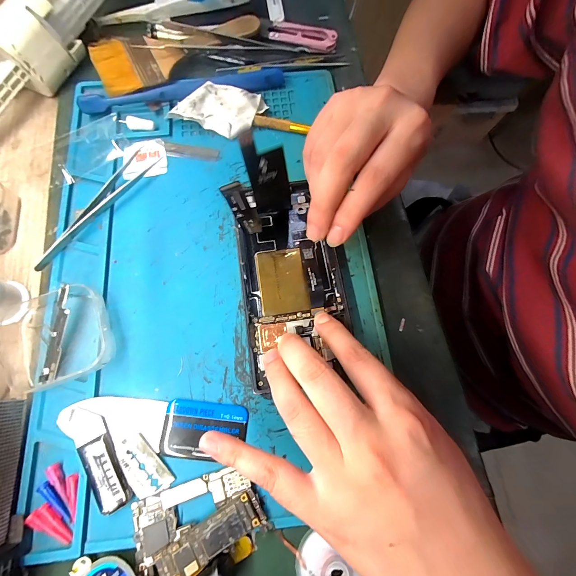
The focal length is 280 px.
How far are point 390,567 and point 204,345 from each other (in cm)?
15.8

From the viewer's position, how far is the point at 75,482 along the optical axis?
0.175m

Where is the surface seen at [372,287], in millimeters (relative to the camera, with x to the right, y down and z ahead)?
(66, 0, 221)

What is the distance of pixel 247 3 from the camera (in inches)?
11.66

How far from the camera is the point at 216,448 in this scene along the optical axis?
0.151m

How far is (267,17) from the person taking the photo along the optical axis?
298 mm

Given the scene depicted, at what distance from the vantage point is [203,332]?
0.209m

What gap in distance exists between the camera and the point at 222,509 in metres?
0.171

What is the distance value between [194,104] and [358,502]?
12.25 inches

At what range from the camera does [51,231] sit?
0.763 feet

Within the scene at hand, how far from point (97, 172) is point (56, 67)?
0.388 ft

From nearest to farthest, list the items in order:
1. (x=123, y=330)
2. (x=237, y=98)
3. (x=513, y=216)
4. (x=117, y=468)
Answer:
(x=117, y=468) < (x=123, y=330) < (x=237, y=98) < (x=513, y=216)

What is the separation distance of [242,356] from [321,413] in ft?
0.263

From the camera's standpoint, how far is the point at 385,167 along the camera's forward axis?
0.547 ft

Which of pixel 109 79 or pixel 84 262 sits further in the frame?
pixel 109 79

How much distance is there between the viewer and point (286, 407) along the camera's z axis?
0.151 m

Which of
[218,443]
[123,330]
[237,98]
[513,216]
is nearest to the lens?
[218,443]

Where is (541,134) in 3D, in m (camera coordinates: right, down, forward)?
(0.235, -0.143, 0.260)

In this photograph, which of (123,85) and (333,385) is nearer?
(333,385)

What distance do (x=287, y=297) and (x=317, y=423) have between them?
0.096 meters

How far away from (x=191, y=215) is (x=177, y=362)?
12.1cm

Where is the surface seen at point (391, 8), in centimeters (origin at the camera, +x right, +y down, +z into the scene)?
(25.6, -69.3, 69.7)

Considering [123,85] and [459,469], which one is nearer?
[459,469]
